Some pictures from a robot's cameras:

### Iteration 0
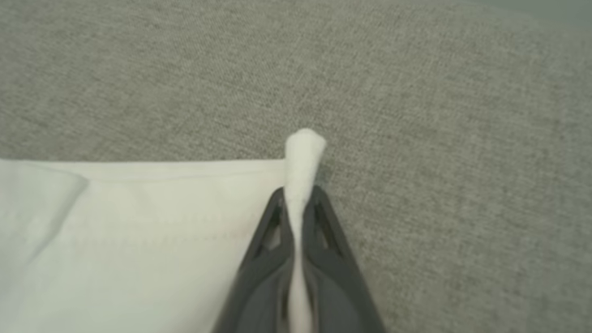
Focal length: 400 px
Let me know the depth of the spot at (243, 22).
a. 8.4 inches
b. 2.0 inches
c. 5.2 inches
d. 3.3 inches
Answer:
c
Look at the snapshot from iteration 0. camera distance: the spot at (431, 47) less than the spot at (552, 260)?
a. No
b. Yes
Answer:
a
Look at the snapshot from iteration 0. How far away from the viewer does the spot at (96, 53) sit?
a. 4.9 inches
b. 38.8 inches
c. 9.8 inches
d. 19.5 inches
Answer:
a

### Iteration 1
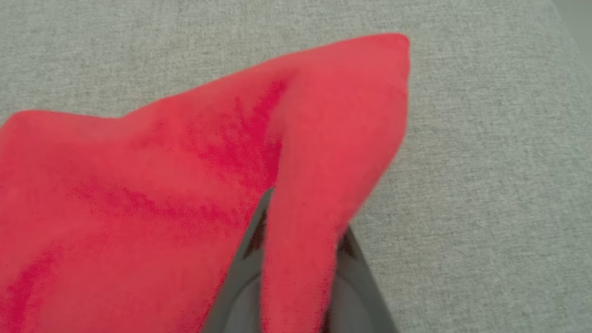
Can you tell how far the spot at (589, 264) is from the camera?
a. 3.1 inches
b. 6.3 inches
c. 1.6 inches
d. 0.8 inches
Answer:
b

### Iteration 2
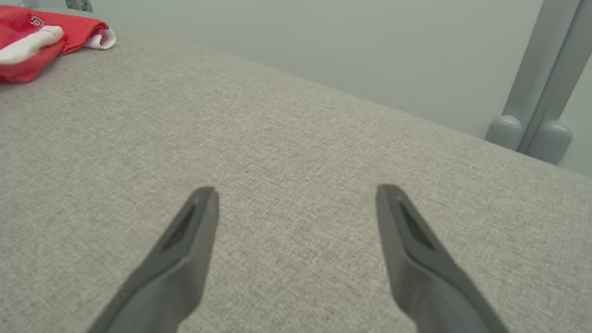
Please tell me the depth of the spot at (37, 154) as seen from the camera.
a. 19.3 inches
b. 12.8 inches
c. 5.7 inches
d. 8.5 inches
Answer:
d
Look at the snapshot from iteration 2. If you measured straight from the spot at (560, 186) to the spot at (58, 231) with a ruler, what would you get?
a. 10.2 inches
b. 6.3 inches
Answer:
a
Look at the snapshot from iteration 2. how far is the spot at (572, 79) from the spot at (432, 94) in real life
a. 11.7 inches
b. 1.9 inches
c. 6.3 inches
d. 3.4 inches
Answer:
c
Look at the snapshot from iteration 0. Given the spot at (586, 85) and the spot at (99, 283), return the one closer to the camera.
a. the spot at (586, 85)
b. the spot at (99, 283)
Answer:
b
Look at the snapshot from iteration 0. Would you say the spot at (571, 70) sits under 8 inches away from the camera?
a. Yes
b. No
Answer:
a
